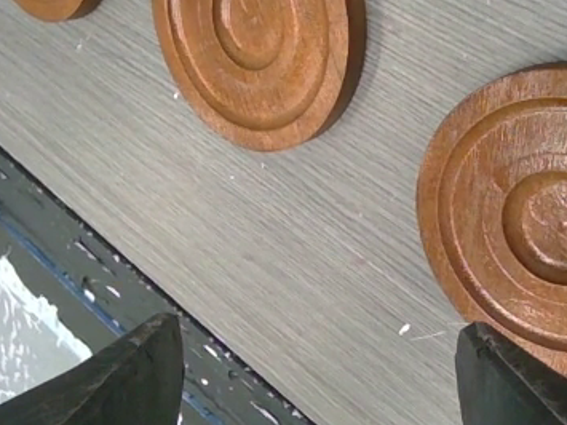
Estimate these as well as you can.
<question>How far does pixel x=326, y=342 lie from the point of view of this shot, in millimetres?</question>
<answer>338mm or so.</answer>
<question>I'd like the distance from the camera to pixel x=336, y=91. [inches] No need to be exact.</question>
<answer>That's 11in.</answer>
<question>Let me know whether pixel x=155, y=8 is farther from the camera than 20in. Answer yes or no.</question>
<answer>No.</answer>
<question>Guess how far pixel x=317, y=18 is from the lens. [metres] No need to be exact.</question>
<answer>It's 0.26m away.</answer>
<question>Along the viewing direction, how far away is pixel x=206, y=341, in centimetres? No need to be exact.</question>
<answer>It's roughly 41cm from the lens.</answer>
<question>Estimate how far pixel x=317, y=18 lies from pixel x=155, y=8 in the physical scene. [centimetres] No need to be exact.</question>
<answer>About 9cm, straight-line.</answer>
